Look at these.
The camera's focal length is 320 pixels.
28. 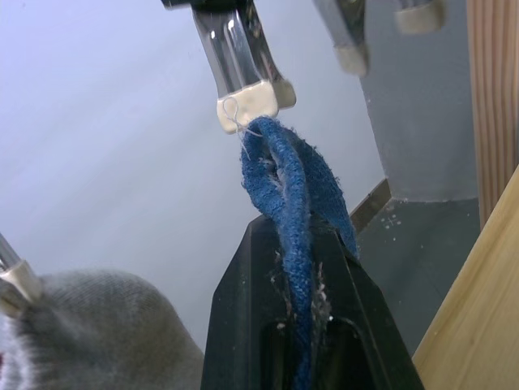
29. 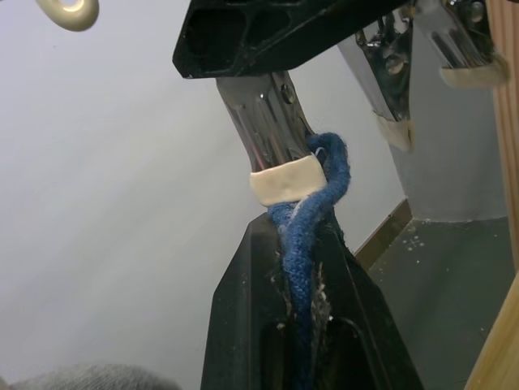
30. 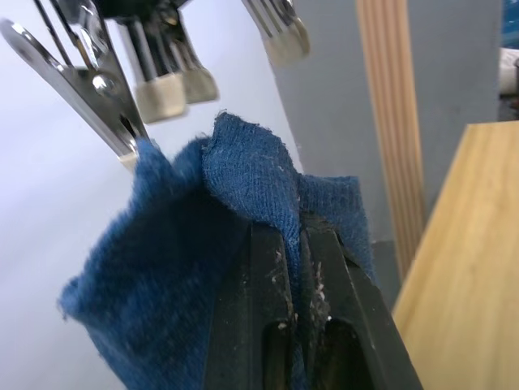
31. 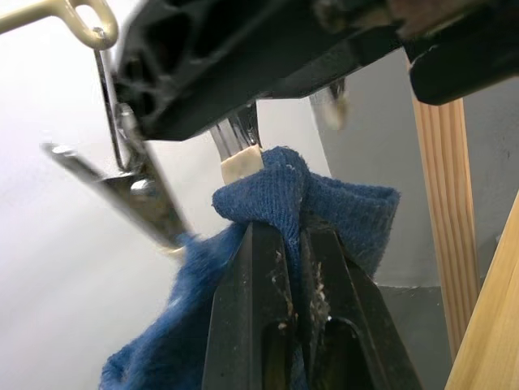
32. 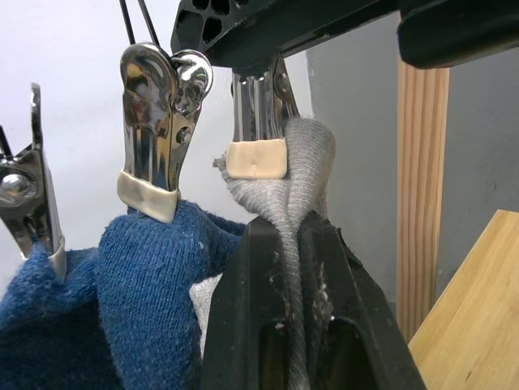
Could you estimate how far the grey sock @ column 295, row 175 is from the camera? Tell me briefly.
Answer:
Depth: 3.8 inches.
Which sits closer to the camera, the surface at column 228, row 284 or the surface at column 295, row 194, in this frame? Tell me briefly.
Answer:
Closer: the surface at column 228, row 284
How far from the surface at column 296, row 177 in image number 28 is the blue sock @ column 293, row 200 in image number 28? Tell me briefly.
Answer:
~0.3 inches
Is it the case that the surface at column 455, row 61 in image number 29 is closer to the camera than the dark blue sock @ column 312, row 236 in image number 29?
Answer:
no
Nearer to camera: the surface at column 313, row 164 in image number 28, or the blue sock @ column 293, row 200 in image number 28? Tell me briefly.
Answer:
The blue sock @ column 293, row 200 in image number 28 is nearer.
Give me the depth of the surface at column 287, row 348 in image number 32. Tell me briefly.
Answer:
It's 2.5 inches away.
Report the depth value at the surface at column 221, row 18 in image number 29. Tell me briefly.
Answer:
It's 2.6 inches away.
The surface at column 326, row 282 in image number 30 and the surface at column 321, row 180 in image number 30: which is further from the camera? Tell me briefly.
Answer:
The surface at column 321, row 180 in image number 30, I'd say.
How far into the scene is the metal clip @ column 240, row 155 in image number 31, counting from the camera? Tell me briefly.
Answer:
Looks like 4.2 inches.
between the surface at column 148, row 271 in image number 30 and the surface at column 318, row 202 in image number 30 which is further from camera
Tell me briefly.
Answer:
That's the surface at column 318, row 202 in image number 30.
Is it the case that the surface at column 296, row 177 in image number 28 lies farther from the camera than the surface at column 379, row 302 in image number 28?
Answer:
yes
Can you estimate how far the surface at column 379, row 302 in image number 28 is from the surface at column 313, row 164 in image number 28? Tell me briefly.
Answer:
Around 1.9 inches, point to point.
